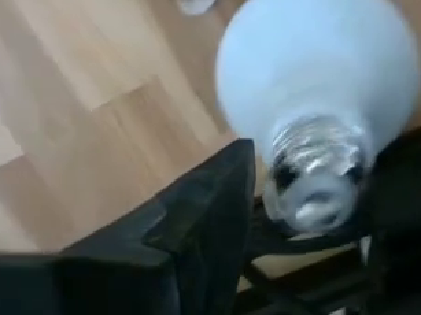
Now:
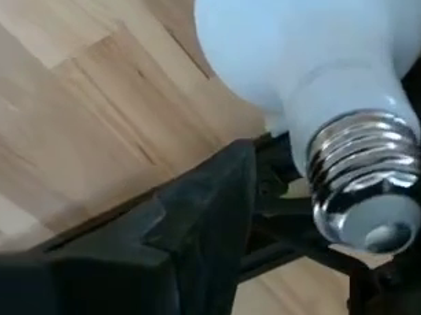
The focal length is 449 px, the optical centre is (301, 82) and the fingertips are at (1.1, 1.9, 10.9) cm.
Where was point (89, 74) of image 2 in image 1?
[121, 120]
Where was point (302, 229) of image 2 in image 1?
[299, 289]
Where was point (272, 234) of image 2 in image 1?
[267, 293]
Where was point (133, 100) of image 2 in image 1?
[155, 147]
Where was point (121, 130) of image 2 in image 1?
[139, 175]
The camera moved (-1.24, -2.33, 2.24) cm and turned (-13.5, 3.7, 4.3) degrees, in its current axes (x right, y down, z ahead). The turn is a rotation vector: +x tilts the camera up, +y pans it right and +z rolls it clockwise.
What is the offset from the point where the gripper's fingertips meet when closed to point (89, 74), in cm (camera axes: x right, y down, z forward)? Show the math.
Match in image 1: (121, 120)
Lens distortion: small
Without the rotation = (121, 120) rotated by (13.5, -3.7, -4.3) degrees = (85, 28)
Parallax in y = 28 − 74 = -46 px
Pixels from centre = 28 − 82 = -54 px
Depth = (focal length × move down − pixels from centre × move ahead) / parallax = (449 × (-2.33) − (-54) × 2.24) / (-46) = (-1046.17 − (-120.96)) / (-46) = -925.21 / (-46) = 20.1 cm
Right of the camera = (x − centre x) × depth / focal length = (89 − 301) × 20.1 / 449 = -9.5 cm
Down from the camera = (y − centre y) × depth / focal length = (74 − 82) × 20.1 / 449 = -0.4 cm
Offset = (right, down, depth) − fingertips = (-9.5, -0.4, 20.1) − (1.1, 1.9, 10.9) = (-10.6, -2.3, 9.2) cm
Between the fingers? no
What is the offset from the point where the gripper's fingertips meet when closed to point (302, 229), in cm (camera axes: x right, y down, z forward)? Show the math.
Match in image 1: (299, 289)
Lens distortion: small
Without the rotation = (299, 289) rotated by (13.5, -3.7, -4.3) degrees = (282, 172)
Parallax in y = 172 − 229 = -57 px
Pixels from centre = 172 − 82 = 90 px
Depth = (focal length × move down − pixels from centre × move ahead) / parallax = (449 × (-2.33) − 90 × 2.24) / (-57) = (-1046.17 − 201.6) / (-57) = -1247.77 / (-57) = 21.9 cm
Right of the camera = (x − centre x) × depth / focal length = (302 − 301) × 21.9 / 449 = 0.0 cm
Down from the camera = (y − centre y) × depth / focal length = (229 − 82) × 21.9 / 449 = 7.2 cm
Offset = (right, down, depth) − fingertips = (0.0, 7.2, 21.9) − (1.1, 1.9, 10.9) = (-1.1, 5.3, 11.0) cm
Between the fingers? no
